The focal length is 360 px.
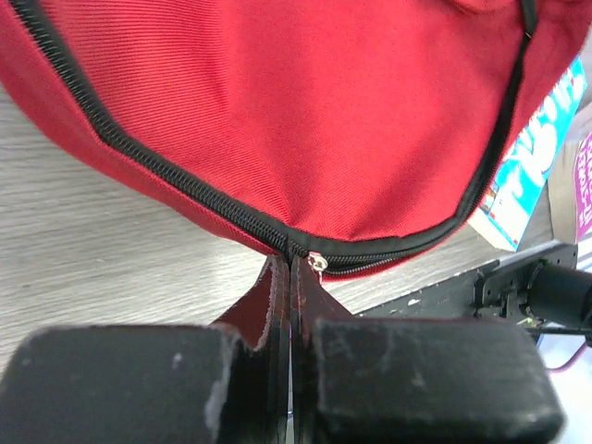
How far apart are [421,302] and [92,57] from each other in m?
0.300

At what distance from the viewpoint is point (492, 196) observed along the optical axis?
1.030ft

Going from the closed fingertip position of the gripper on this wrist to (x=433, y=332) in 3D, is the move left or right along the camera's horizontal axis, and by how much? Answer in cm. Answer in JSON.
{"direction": "right", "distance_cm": 1.6}

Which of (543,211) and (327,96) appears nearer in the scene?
(327,96)

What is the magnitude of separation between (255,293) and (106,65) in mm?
108

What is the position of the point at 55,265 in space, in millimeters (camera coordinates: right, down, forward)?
(-119, 21, 177)

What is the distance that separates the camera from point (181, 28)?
152mm

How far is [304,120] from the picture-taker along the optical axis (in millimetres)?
186

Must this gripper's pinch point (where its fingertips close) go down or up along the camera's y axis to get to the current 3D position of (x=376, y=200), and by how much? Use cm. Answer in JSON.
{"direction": "up", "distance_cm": 3.1}

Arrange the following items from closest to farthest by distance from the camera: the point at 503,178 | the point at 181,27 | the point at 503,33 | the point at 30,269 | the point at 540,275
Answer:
1. the point at 181,27
2. the point at 30,269
3. the point at 503,33
4. the point at 503,178
5. the point at 540,275

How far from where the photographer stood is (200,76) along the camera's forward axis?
159 mm

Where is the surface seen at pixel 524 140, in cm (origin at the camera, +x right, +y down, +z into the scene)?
(20.7, -7.6, 32.6)

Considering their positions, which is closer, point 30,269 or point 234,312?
point 234,312

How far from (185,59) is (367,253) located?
0.386 ft

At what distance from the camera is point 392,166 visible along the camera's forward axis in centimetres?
20.0

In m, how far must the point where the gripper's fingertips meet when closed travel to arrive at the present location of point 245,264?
0.087

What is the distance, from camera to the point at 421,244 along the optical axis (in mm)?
184

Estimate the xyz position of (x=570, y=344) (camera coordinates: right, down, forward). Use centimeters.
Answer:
(36.6, 16.2, 48.1)

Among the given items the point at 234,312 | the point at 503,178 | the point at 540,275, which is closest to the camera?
the point at 234,312

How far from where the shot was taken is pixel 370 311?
0.966 ft

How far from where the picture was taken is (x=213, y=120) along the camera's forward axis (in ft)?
0.534

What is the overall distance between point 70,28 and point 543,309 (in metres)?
0.455

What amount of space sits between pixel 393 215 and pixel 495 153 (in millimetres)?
98

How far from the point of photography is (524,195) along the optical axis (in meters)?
0.343

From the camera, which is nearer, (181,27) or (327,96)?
(181,27)

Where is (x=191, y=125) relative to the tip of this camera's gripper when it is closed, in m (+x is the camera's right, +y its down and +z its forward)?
(-0.042, -0.061, 0.008)

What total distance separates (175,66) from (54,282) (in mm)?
120
